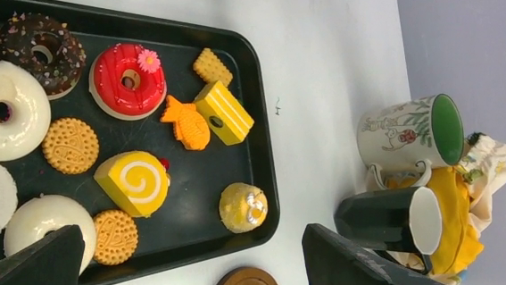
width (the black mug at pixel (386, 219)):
7.4 cm
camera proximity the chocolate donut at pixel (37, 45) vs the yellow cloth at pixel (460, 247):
The chocolate donut
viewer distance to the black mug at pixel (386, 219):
47.4 cm
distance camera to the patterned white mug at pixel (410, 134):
53.0 cm
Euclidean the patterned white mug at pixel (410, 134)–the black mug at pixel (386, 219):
13.9 cm
